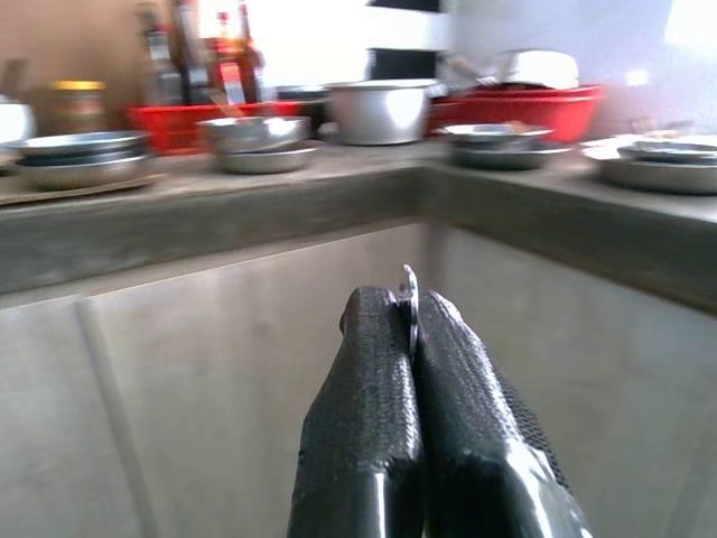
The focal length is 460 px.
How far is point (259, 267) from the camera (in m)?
0.58
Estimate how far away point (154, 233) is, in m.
0.50
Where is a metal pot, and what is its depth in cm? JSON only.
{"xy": [376, 112], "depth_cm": 86.8}
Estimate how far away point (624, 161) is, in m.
0.51
